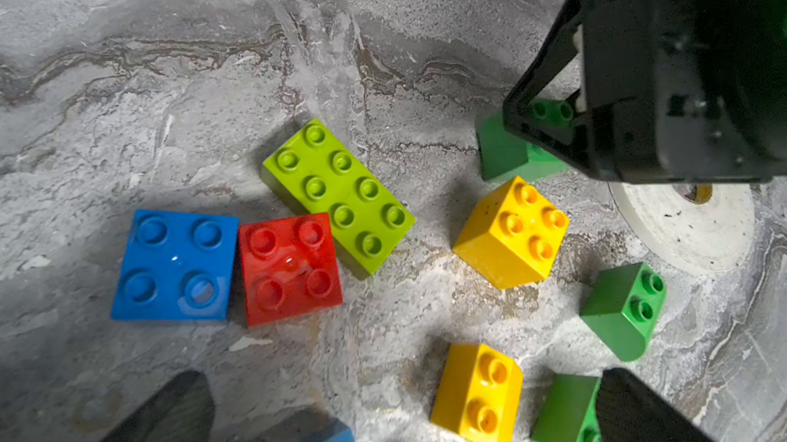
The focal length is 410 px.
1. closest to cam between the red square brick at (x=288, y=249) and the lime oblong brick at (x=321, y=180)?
The red square brick.
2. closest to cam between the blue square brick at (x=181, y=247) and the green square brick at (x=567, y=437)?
The blue square brick.
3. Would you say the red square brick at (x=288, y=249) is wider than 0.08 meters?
No.
